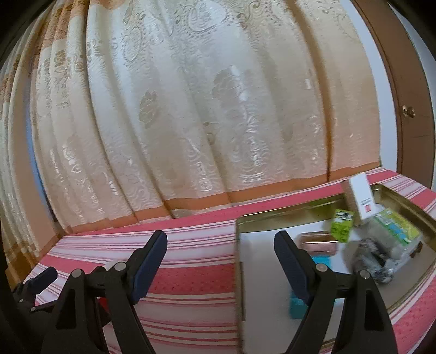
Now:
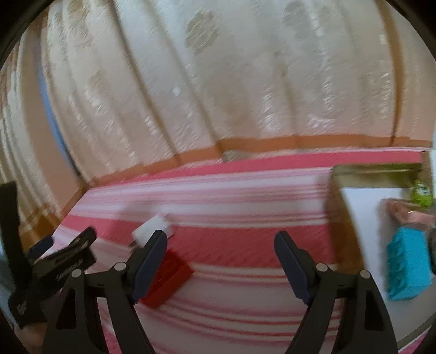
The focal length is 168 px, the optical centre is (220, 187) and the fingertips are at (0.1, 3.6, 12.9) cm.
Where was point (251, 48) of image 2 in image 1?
[183, 124]
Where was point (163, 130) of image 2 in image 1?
[122, 192]
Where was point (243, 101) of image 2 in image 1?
[181, 169]
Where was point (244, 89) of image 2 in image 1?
[180, 159]
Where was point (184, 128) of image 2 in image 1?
[138, 192]
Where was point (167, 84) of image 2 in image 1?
[124, 155]
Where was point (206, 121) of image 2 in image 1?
[154, 185]
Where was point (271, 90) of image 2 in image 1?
[201, 158]
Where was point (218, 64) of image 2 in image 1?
[161, 138]
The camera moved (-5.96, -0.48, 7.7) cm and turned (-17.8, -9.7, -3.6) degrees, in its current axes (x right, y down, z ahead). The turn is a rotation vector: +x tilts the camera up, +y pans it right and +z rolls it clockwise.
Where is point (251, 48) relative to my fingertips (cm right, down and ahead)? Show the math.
Match in image 1: (183, 124)
Lens distortion: too large to triangulate
Estimated depth ≈ 18.6 cm
Right of the camera ≈ 4.8 cm
Down from the camera ≈ -21.2 cm
From the fingertips = (right, down, depth) - fingertips = (4.8, -21.2, 18.6) - (0.1, 3.6, 12.9) = (4.7, -24.8, 5.7) cm
Between the fingers? no
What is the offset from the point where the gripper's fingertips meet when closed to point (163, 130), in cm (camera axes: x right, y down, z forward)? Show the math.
Match in image 1: (122, 192)
Lens distortion: too large to triangulate
Estimated depth ≈ 30.2 cm
Right of the camera ≈ -11.1 cm
Down from the camera ≈ -11.2 cm
From the fingertips = (right, down, depth) - fingertips = (-11.1, -11.2, 30.2) - (0.1, 3.6, 12.9) = (-11.2, -14.8, 17.3) cm
Between the fingers? no
